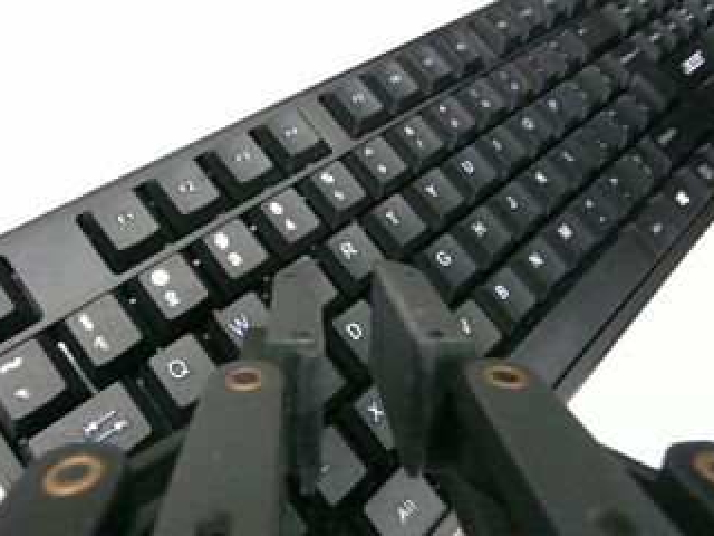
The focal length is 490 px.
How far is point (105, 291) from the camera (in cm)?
11.9
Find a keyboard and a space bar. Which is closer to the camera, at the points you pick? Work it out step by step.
Keyboard: at (74, 284), depth ~ 11.8 cm
Space bar: at (561, 338), depth ~ 14.8 cm
Comparison: 11.8 < 14.8
Closer: keyboard
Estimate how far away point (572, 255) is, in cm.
16.0
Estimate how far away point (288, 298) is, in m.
0.087
